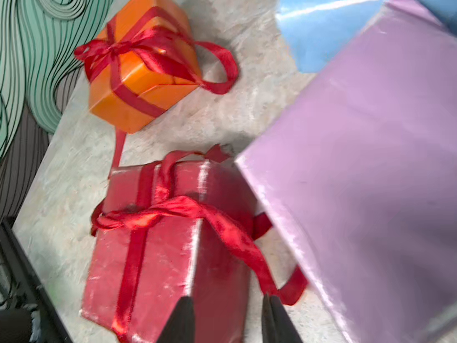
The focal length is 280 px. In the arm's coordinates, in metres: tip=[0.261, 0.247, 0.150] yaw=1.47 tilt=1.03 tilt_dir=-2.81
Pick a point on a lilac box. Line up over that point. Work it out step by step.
Lilac box: at (428, 175)
Going straight down, the gripper lands at: (298, 304)
Gap right in the picture ≈ 0.070 m
Gap up in the picture ≈ 0.052 m
Picture right, in the arm's axes = (cos(yaw), sin(yaw)) = (cos(1.47), sin(1.47)) = (0.101, 0.995)
Picture up, in the arm's axes = (-sin(yaw), cos(yaw)) = (-0.995, 0.101)
Move = gap right × picture right + gap up × picture up = 0.070 × (0.101, 0.995) + 0.052 × (-0.995, 0.101) = (-0.045, 0.075) m
Target = tip + move = (0.261, 0.247) + (-0.045, 0.075) = (0.216, 0.322) m
Length of the move = √((-0.045)² + 0.075²) = 0.087 m
Lined up to begin with (within 0.02 m)? 0.087 ≥ 0.02, so no
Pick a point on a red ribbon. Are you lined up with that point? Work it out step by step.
Red ribbon: at (179, 206)
Going straight down, the gripper lands at: (298, 304)
Gap right in the picture ≈ -0.085 m
Gap up in the picture ≈ 0.059 m
Picture right, in the arm's axes = (cos(yaw), sin(yaw)) = (cos(1.47), sin(1.47)) = (0.101, 0.995)
Picture up, in the arm's axes = (-sin(yaw), cos(yaw)) = (-0.995, 0.101)
Move = gap right × picture right + gap up × picture up = -0.085 × (0.101, 0.995) + 0.059 × (-0.995, 0.101) = (-0.067, -0.079) m
Target = tip + move = (0.261, 0.247) + (-0.067, -0.079) = (0.194, 0.168) m
Length of the move = √((-0.067)² + (-0.079)²) = 0.104 m
Lined up (within 0.02 m)? 0.104 ≥ 0.02, so no
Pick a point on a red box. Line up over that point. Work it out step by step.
Red box: at (190, 265)
Going straight down, the gripper lands at: (298, 304)
Gap right in the picture ≈ -0.076 m
Gap up in the picture ≈ 0.020 m
Picture right, in the arm's axes = (cos(yaw), sin(yaw)) = (cos(1.47), sin(1.47)) = (0.101, 0.995)
Picture up, in the arm's axes = (-sin(yaw), cos(yaw)) = (-0.995, 0.101)
Move = gap right × picture right + gap up × picture up = -0.076 × (0.101, 0.995) + 0.020 × (-0.995, 0.101) = (-0.028, -0.074) m
Target = tip + move = (0.261, 0.247) + (-0.028, -0.074) = (0.233, 0.173) m
Length of the move = √((-0.028)² + (-0.074)²) = 0.079 m
Lined up to begin with (within 0.02 m)? 0.079 ≥ 0.02, so no
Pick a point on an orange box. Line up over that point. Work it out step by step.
Orange box: at (162, 90)
Going straight down, the gripper lands at: (298, 304)
Gap right in the picture ≈ -0.170 m
Gap up in the picture ≈ 0.220 m
Picture right, in the arm's axes = (cos(yaw), sin(yaw)) = (cos(1.47), sin(1.47)) = (0.101, 0.995)
Picture up, in the arm's axes = (-sin(yaw), cos(yaw)) = (-0.995, 0.101)
Move = gap right × picture right + gap up × picture up = -0.170 × (0.101, 0.995) + 0.220 × (-0.995, 0.101) = (-0.236, -0.147) m
Target = tip + move = (0.261, 0.247) + (-0.236, -0.147) = (0.025, 0.100) m
Length of the move = √((-0.236)² + (-0.147)²) = 0.278 m
Lined up to begin with (within 0.02 m)? 0.278 ≥ 0.02, so no
